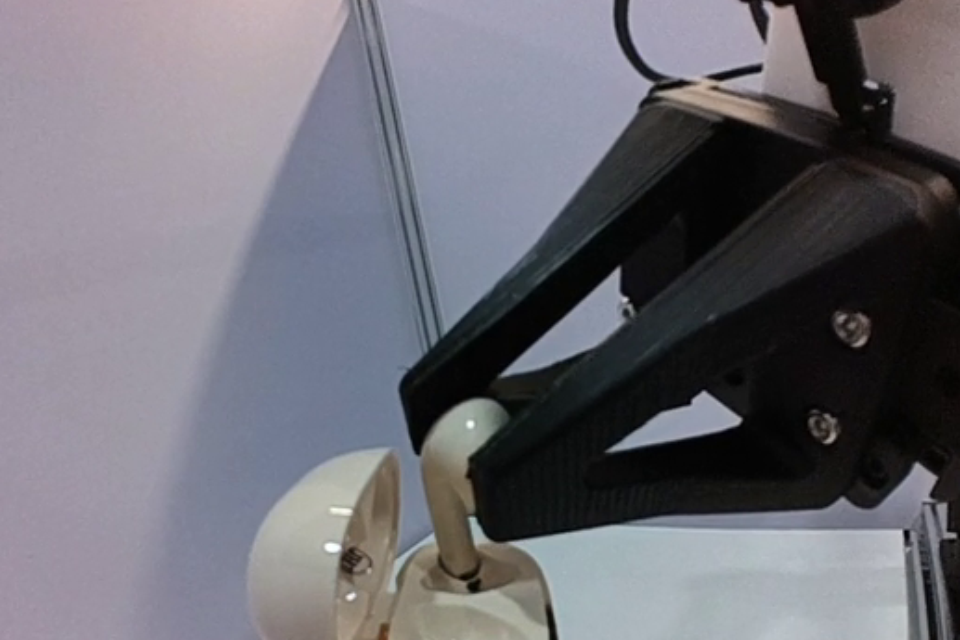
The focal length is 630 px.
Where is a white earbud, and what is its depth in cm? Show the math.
Position in the image: (452, 486)
Endpoints: (441, 558), (470, 399)
Apparent span = sqrt((470 - 441)^2 + (558 - 399)^2) = 162 px
Real span ≈ 2.4 cm
Distance = focal length * real span / apparent span = 630 * 2.4 / 162 = 9.3 cm
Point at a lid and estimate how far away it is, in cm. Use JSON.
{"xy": [316, 570], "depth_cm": 7.6}
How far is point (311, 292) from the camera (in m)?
0.843
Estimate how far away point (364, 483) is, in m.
0.088
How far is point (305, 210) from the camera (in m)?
0.841
